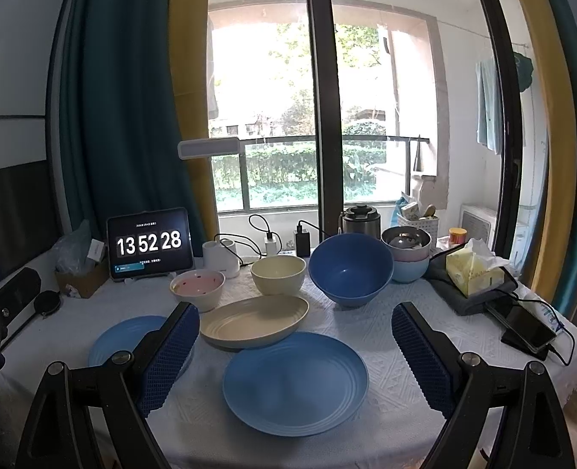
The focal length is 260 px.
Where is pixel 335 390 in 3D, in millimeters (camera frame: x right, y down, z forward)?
(61, 205, 298)

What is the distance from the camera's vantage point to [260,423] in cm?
25.1

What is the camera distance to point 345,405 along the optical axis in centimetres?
27.0

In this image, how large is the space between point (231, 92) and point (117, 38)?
58.84 inches

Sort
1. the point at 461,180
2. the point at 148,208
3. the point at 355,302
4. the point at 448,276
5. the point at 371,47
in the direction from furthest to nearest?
the point at 461,180 > the point at 371,47 > the point at 148,208 > the point at 448,276 > the point at 355,302

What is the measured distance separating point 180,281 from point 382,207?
212.0cm

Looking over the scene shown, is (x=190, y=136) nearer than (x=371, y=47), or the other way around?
(x=190, y=136)

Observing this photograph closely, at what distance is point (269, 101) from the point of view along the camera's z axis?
1919 mm

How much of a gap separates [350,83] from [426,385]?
236.6 cm

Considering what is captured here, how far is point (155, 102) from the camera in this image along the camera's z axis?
0.56 m

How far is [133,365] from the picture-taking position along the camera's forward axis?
2.74 inches

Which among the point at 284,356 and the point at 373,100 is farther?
the point at 373,100

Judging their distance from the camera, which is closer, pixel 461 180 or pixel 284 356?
pixel 284 356

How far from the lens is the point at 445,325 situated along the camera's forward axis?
15.34 inches

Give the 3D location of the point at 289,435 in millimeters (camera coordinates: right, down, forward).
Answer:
(-1, 217, 223)

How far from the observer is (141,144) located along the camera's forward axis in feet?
2.04

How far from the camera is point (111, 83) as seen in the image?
20.62 inches

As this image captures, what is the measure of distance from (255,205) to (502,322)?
6.913 ft

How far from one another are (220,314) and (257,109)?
6.132ft

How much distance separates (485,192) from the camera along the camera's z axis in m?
2.09

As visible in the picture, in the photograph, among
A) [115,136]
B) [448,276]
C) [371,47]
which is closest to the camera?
[448,276]

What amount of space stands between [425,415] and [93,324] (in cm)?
61.4

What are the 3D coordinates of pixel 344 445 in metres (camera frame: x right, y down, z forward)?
(0.061, 0.240, 0.222)
